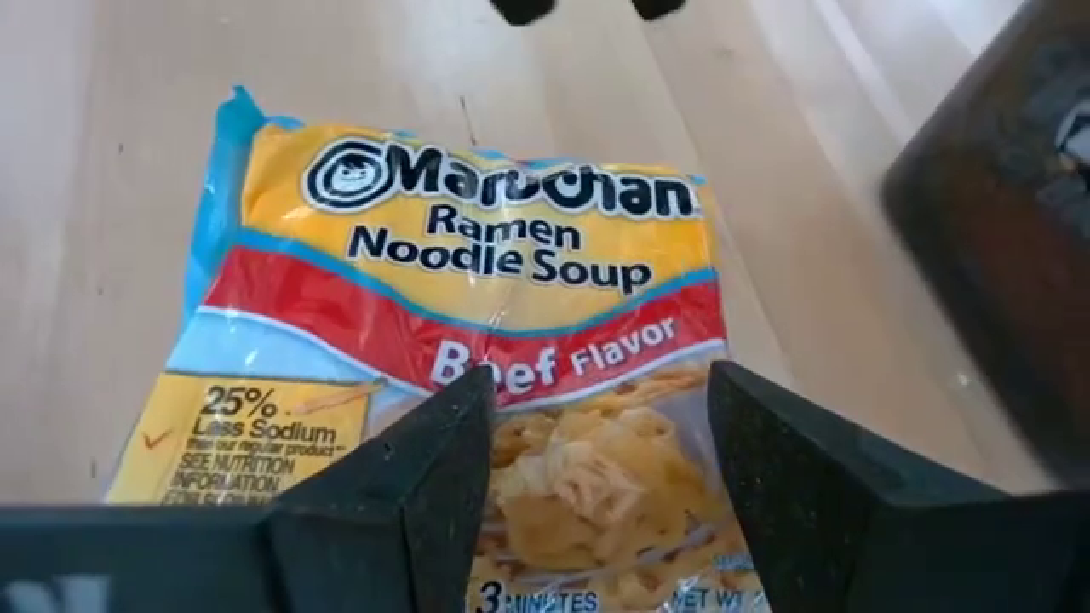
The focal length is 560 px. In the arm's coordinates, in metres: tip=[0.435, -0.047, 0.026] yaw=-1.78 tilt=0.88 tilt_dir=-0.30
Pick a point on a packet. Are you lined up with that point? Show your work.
Packet: pixel (479, 343)
Spot straight below the gripper: (599, 399)
Error right in the image ≈ -0.024 m
Error up in the image ≈ 0.011 m
Image right, in the arm's axes = (cos(yaw), sin(yaw)) = (cos(-1.78), sin(-1.78)) = (-0.208, -0.978)
Image up, in the arm's axes = (-sin(yaw), cos(yaw)) = (0.978, -0.208)
Move = error right × image right + error up × image up = -0.024 × (-0.208, -0.978) + 0.011 × (0.978, -0.208) = (0.016, 0.021) m
New position = tip + move = (0.435, -0.047) + (0.016, 0.021) = (0.451, -0.026) m
Distance to move = √(0.016² + 0.021²) = 0.026 m
Lined up (within 0.02 m)? 0.026 ≥ 0.02, so no
